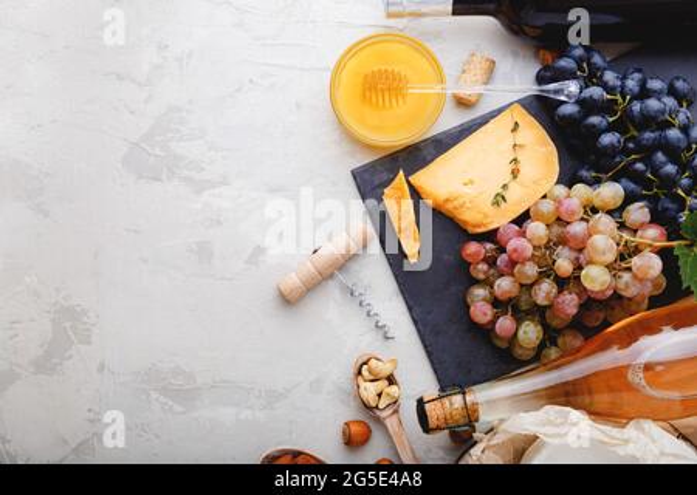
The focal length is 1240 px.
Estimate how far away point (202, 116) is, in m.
1.07
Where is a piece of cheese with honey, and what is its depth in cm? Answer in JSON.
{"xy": [491, 170], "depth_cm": 105.7}
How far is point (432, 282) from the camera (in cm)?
106.0
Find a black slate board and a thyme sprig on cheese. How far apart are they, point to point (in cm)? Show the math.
Black slate board: at (448, 268), depth ≈ 106.0 cm
Thyme sprig on cheese: at (513, 164), depth ≈ 105.6 cm
Offset in the image plane ≈ 10.4 cm
Depth offset = 106.0 − 105.6 = 0.4 cm
Distance = √(offset in the image plane² + depth offset²) = √(10.4² + 0.4²) = 10.4 cm
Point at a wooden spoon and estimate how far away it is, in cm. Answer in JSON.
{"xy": [387, 413], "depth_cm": 103.0}
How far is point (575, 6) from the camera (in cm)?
100.9
